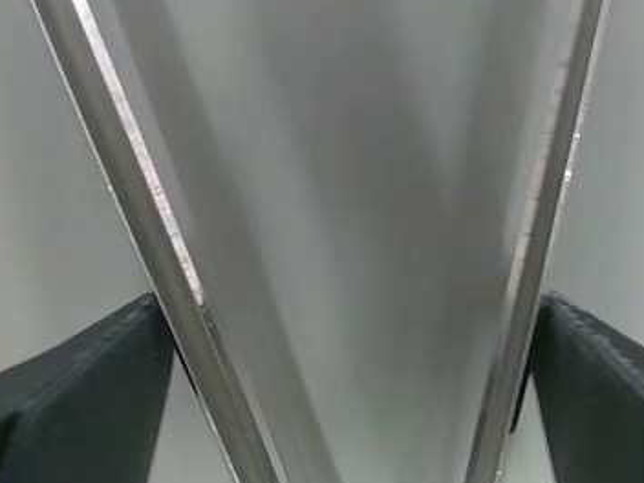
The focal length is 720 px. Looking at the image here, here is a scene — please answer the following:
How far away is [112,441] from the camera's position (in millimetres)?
115

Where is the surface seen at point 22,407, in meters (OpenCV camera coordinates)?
(-0.037, 0.020, 0.090)

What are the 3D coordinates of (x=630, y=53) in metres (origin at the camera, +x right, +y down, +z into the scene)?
(0.060, -0.036, 0.134)

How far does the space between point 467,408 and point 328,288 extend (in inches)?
1.54

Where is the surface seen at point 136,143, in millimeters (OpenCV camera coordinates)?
(-38, -20, 147)

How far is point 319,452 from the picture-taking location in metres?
0.16

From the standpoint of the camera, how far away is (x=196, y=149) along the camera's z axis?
0.15 meters

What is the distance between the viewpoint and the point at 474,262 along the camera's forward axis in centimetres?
14.6

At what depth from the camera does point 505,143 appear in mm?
140

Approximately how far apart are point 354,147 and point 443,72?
2.3 cm

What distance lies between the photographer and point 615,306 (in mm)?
145

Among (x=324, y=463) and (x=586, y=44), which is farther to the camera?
(x=324, y=463)

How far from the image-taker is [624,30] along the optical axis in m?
0.13

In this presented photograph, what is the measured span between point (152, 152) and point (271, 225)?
0.03 meters

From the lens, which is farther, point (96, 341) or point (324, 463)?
point (324, 463)

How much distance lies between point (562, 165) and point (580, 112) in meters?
0.01

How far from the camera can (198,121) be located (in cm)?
14.5

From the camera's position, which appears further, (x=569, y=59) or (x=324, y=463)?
(x=324, y=463)

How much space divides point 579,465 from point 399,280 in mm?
50

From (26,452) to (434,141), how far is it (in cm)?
9.2

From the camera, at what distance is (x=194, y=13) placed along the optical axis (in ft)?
0.46
